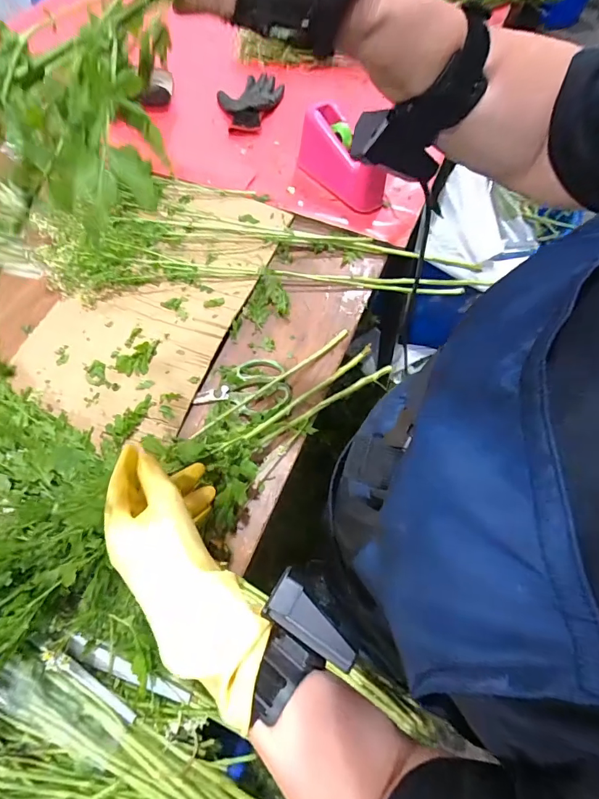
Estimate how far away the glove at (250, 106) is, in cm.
92.8
